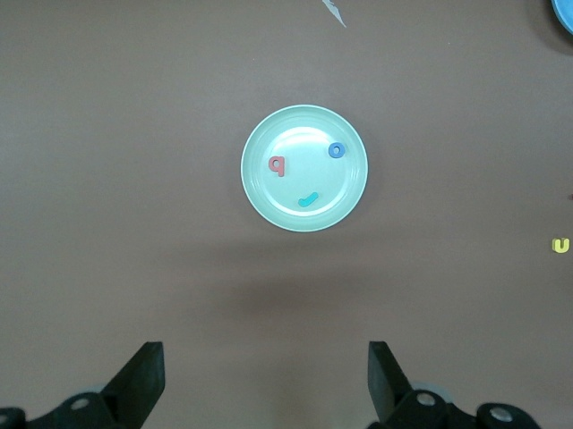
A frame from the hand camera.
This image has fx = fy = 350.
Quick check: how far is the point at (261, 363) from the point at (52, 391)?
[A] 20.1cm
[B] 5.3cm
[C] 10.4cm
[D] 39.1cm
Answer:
D
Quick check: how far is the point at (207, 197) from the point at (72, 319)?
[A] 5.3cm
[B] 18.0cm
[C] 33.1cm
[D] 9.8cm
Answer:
C
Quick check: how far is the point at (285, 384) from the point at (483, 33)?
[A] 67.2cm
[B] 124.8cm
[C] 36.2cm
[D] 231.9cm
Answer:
A
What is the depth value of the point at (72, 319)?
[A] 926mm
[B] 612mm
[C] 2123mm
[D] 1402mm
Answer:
B
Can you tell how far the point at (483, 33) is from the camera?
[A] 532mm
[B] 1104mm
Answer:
A
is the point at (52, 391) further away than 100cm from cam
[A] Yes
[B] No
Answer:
B
